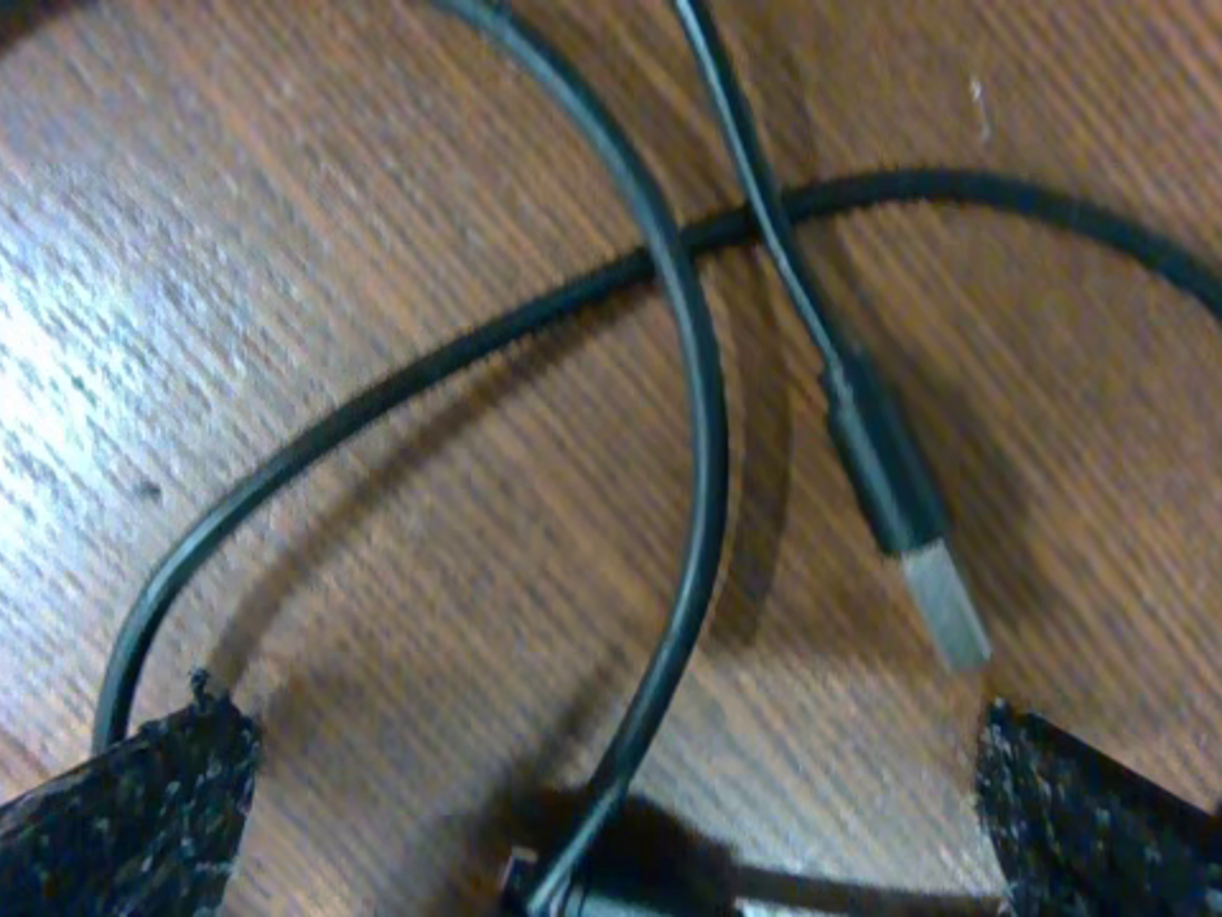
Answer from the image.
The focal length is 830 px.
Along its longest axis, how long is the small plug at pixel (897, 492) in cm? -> 3.9 centimeters.
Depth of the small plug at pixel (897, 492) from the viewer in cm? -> 8.9 centimeters.
